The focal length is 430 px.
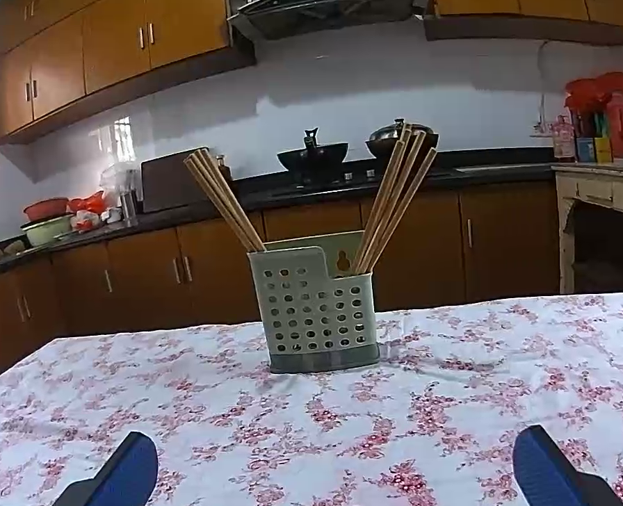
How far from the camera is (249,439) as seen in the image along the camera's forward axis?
0.355 meters

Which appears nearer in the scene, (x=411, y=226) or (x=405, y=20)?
(x=411, y=226)

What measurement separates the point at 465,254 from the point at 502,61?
113.2 centimetres

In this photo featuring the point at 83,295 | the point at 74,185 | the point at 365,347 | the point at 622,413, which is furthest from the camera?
the point at 74,185

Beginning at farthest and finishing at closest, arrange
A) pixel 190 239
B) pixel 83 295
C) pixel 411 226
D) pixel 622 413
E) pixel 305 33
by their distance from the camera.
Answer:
pixel 305 33 → pixel 83 295 → pixel 190 239 → pixel 411 226 → pixel 622 413

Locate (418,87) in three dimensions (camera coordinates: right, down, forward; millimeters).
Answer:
(521, -847, 2015)

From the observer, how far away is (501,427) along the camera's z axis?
1.019ft

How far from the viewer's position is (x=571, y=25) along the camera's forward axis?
156.4 cm

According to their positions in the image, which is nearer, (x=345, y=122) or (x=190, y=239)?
(x=190, y=239)

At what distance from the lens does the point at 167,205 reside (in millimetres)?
2244

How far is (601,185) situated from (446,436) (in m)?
1.099

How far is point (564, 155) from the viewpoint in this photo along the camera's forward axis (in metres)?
1.858

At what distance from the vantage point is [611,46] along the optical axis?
177.2 centimetres

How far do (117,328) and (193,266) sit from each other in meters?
0.535

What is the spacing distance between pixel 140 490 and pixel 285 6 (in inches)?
75.48

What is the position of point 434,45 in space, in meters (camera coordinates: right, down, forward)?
(0.607, -1.084, 1.960)

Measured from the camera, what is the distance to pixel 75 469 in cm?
32.5

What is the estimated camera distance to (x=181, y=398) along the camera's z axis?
44.9 cm

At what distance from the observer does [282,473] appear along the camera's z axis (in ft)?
0.994

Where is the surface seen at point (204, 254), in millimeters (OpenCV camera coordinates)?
(-441, -2, 1745)

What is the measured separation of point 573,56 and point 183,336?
7.676 feet

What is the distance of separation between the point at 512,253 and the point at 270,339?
137.0 cm

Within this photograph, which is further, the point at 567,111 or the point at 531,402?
the point at 567,111
